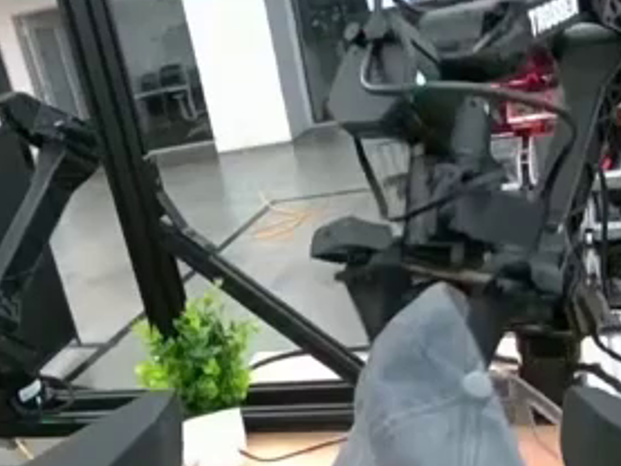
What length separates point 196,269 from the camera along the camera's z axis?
2.317 feet

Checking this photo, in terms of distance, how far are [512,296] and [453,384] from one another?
18.1 centimetres

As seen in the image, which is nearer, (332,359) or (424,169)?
(424,169)

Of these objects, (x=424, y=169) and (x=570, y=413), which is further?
(x=424, y=169)

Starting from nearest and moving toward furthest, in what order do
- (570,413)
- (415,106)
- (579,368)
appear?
(570,413)
(415,106)
(579,368)

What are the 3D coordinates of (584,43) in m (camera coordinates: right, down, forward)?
(0.248, -0.170, 0.669)

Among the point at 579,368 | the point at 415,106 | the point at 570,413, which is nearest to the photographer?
the point at 570,413

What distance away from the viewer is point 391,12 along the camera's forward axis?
1.544 ft

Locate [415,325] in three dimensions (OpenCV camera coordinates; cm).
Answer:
(5.0, 4.5, 34.3)

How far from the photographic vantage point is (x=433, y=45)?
492 mm

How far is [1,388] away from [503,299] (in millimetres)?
611

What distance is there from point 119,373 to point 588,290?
10.258 feet

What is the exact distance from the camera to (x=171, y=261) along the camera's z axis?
71.6 cm

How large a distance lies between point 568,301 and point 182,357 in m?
0.341

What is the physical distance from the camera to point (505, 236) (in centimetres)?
47.2

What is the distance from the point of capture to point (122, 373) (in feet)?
11.331

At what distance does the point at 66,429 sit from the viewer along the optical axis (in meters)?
0.829

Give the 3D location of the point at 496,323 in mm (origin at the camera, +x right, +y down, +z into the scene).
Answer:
(129, 64, 498)

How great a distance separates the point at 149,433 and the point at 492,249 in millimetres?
421

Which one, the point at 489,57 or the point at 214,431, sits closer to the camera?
the point at 489,57

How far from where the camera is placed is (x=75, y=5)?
645mm

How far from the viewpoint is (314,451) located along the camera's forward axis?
68.6 cm

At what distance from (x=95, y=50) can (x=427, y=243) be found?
36.6 cm
